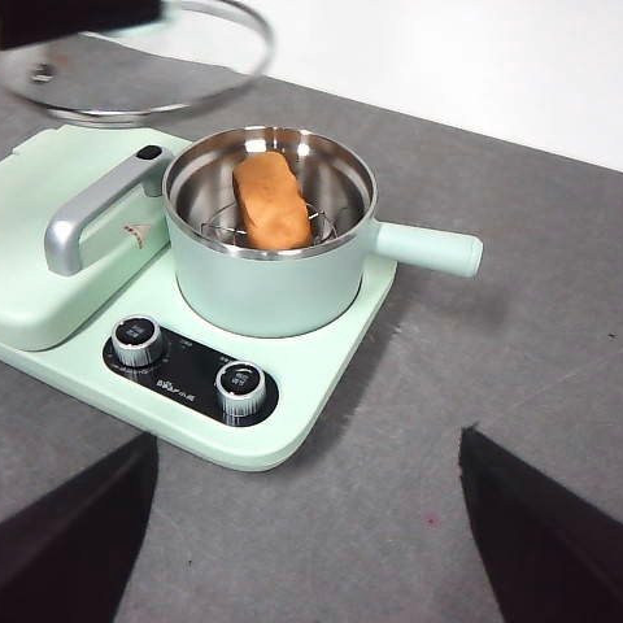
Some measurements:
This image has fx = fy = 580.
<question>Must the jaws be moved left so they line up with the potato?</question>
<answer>Yes.</answer>
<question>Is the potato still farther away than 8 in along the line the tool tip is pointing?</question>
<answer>Yes.</answer>
